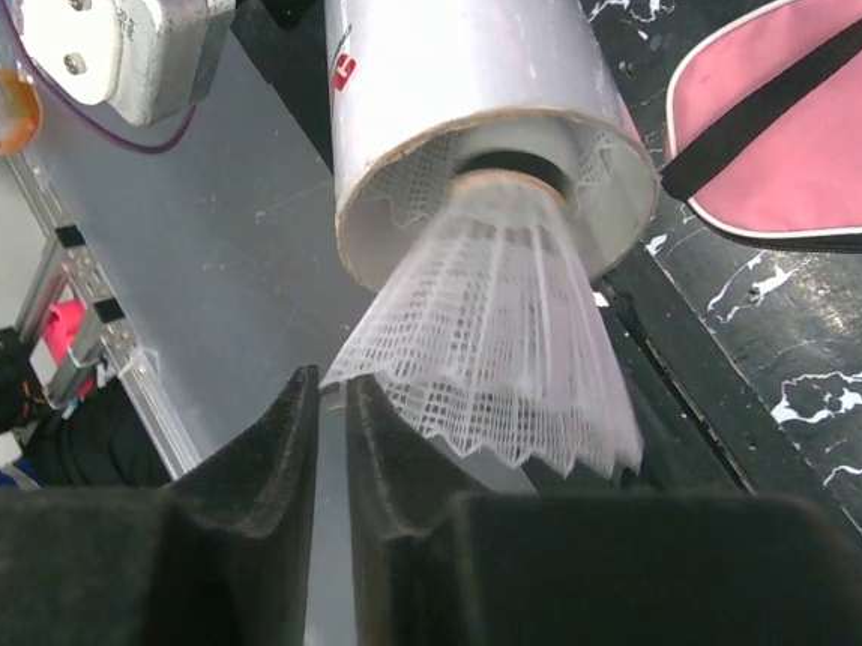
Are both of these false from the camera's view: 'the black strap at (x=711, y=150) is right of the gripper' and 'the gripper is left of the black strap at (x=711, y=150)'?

No.

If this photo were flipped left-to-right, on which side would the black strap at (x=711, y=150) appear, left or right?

Left.

